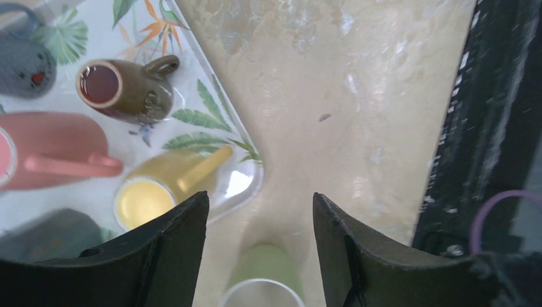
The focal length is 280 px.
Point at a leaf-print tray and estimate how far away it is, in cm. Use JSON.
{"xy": [132, 30], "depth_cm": 31.7}
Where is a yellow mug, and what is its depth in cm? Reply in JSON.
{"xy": [174, 175], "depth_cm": 24.2}
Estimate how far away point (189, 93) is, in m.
0.322
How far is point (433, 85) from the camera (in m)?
0.323
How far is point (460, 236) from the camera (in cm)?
33.4
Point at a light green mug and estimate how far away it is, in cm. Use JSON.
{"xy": [262, 263], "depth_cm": 27.9}
